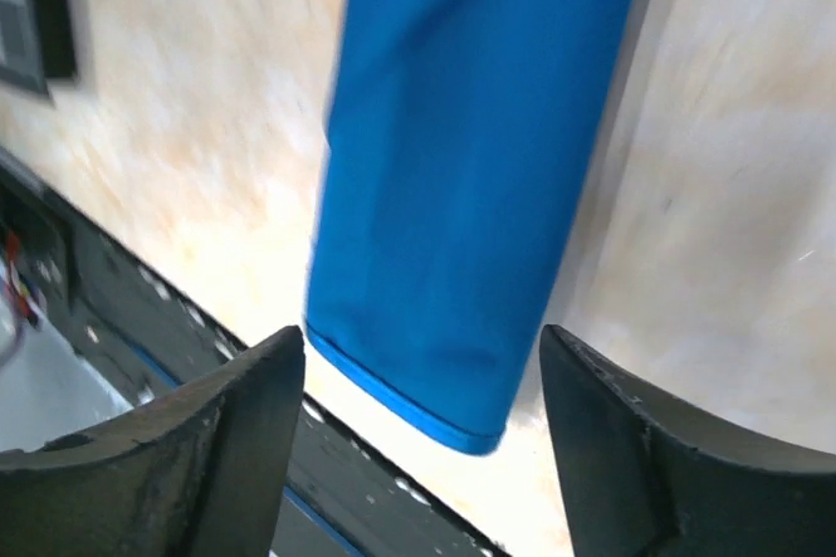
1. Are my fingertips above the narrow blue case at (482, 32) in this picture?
no
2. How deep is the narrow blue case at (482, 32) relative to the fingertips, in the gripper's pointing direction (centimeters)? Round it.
6 cm
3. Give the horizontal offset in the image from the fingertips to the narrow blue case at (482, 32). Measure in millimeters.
right: 16 mm
